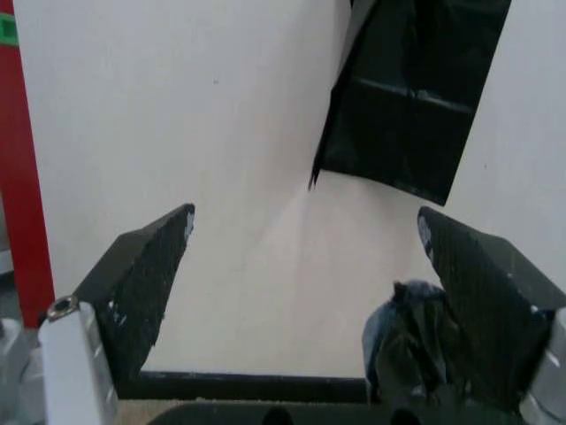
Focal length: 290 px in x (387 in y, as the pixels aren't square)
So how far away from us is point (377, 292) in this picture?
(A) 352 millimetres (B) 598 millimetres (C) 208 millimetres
B
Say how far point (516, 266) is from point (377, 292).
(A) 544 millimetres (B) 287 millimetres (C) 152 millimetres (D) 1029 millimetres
A
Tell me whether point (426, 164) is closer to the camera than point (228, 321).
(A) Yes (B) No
A
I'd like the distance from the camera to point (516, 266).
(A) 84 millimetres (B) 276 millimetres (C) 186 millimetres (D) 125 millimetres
A
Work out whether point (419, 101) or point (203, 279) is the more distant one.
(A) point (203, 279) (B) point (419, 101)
A
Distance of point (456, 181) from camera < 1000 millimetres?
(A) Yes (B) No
A
